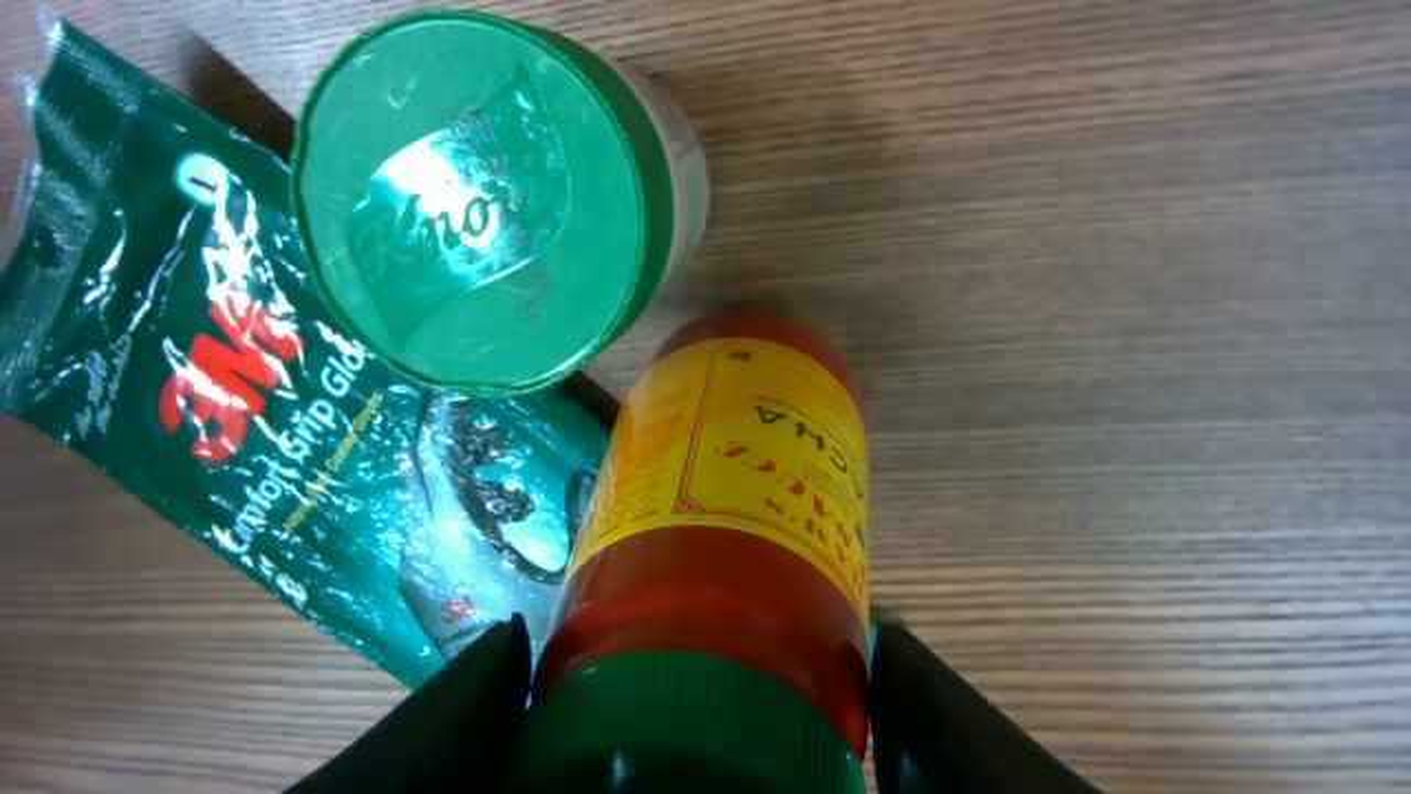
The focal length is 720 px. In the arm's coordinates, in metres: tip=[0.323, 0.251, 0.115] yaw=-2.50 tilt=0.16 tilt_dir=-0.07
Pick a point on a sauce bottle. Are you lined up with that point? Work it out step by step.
Sauce bottle: at (728, 473)
Where the gripper would land: (754, 378)
Error right in the image ≈ 0.002 m
Error up in the image ≈ 0.021 m, after correcting for the viewing angle (in raw pixels, the point is below the landing spot)
Image right, in the arm's axes = (cos(yaw), sin(yaw)) = (cos(-2.50), sin(-2.50)) = (-0.801, -0.598)
Image up, in the arm's axes = (-sin(yaw), cos(yaw)) = (0.598, -0.801)
Move = error right * image right + error up * image up = 0.002 * (-0.801, -0.598) + 0.021 * (0.598, -0.801) = (0.011, -0.018) m
Target = tip + move = (0.323, 0.251) + (0.011, -0.018) = (0.334, 0.233) m
Length of the move = sqrt(0.011^2 + (-0.018)^2) = 0.021 m
Lined up (within 0.02 m)? 0.021 >= 0.02, so no
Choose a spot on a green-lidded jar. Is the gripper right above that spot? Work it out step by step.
Green-lidded jar: at (475, 201)
Where the gripper would land: (754, 378)
Error right in the image ≈ -0.045 m
Error up in the image ≈ 0.056 m
Image right, in the arm's axes = (cos(yaw), sin(yaw)) = (cos(-2.50), sin(-2.50)) = (-0.801, -0.598)
Image up, in the arm's axes = (-sin(yaw), cos(yaw)) = (0.598, -0.801)
Move = error right * image right + error up * image up = -0.045 * (-0.801, -0.598) + 0.056 * (0.598, -0.801) = (0.070, -0.018) m
Target = tip + move = (0.323, 0.251) + (0.070, -0.018) = (0.393, 0.233) m
Length of the move = sqrt(0.070^2 + (-0.018)^2) = 0.072 m
Lined up (within 0.02 m)? 0.072 >= 0.02, so no
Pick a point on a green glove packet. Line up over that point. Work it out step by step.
Green glove packet: at (201, 420)
Where the gripper would land: (754, 378)
Error right in the image ≈ -0.178 m
Error up in the image ≈ -0.017 m
Image right, in the arm's axes = (cos(yaw), sin(yaw)) = (cos(-2.50), sin(-2.50)) = (-0.801, -0.598)
Image up, in the arm's axes = (-sin(yaw), cos(yaw)) = (0.598, -0.801)
Move = error right * image right + error up * image up = -0.178 * (-0.801, -0.598) + (-0.017) * (0.598, -0.801) = (0.132, 0.120) m
Target = tip + move = (0.323, 0.251) + (0.132, 0.120) = (0.455, 0.371) m
Length of the move = sqrt(0.132^2 + 0.120^2) = 0.178 m
Already lined up (within 0.02 m)? 0.178 >= 0.02, so no
